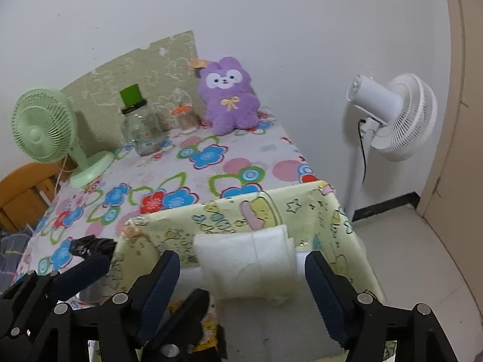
the folded white cloth at (246, 267), width -> 85 mm
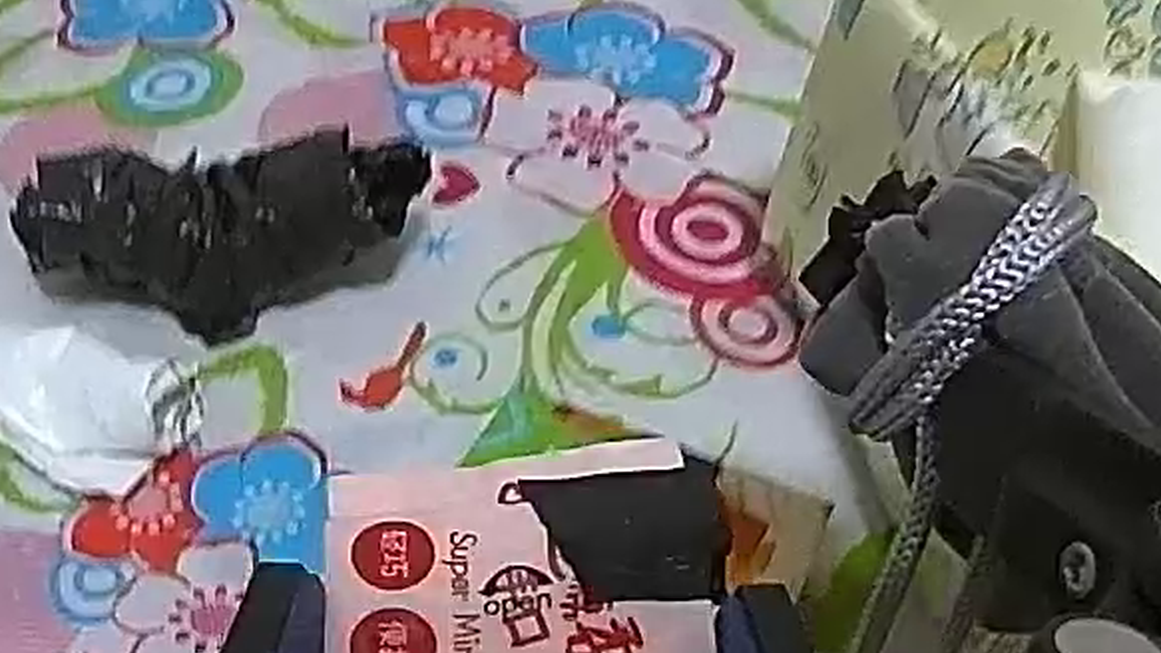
the black crumpled bag at (220, 214), width -> 46 mm
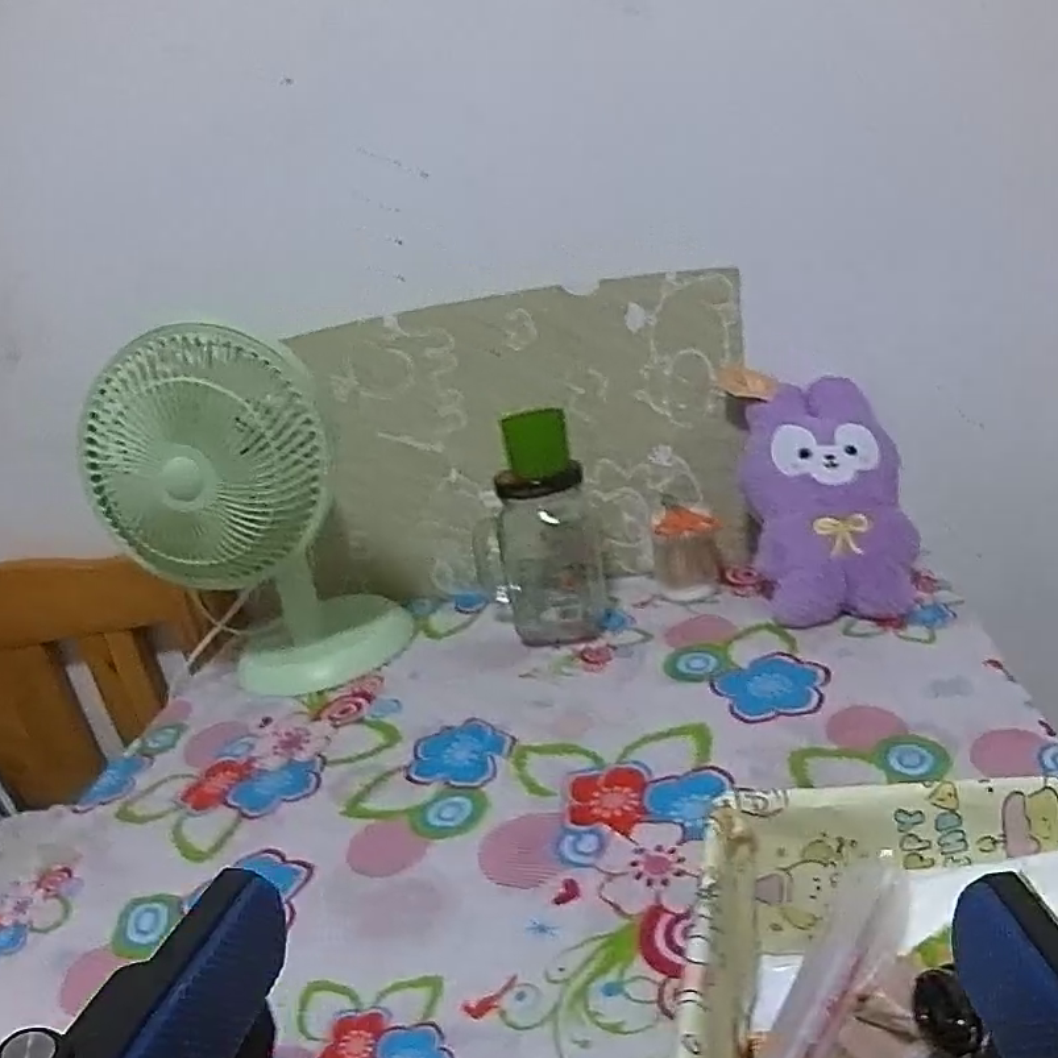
the purple plush rabbit at (825, 502), width -> 130 mm
